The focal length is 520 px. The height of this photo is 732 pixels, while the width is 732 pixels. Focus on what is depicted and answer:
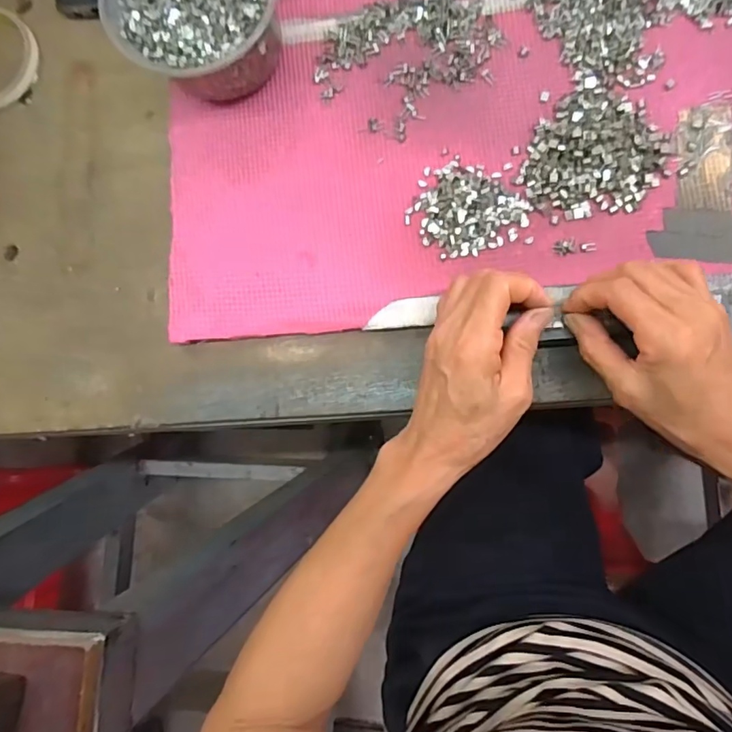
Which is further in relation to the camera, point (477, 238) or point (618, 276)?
point (477, 238)

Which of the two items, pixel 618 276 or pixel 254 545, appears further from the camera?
pixel 254 545

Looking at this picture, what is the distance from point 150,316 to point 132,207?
0.09m

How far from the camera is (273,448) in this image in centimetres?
120.6

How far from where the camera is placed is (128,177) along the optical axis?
1.431 ft

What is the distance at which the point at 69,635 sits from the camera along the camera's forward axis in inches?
17.68

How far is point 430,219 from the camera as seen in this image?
363mm

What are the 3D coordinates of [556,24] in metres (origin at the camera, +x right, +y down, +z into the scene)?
(0.139, -0.245, 0.361)

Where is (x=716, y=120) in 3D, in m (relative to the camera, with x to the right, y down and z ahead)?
(0.242, -0.169, 0.331)

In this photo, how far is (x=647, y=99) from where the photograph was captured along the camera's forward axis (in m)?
0.34

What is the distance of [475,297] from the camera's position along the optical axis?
29.7 centimetres

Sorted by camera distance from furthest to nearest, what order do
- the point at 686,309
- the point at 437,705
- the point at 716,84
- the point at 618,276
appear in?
the point at 437,705 > the point at 716,84 > the point at 618,276 > the point at 686,309

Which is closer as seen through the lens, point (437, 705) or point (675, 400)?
point (675, 400)

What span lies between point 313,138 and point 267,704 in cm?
37.6

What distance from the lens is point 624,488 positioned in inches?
37.53

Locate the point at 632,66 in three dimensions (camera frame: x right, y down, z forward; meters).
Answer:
(0.189, -0.210, 0.346)

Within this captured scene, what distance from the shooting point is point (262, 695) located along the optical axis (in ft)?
1.04

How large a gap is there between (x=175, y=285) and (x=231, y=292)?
41mm

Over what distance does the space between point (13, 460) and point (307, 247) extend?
112.8 centimetres

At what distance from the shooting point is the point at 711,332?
248 millimetres

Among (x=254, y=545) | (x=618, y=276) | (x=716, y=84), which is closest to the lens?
(x=618, y=276)

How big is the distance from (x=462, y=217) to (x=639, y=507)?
2.760 ft

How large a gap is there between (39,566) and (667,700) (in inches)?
30.11
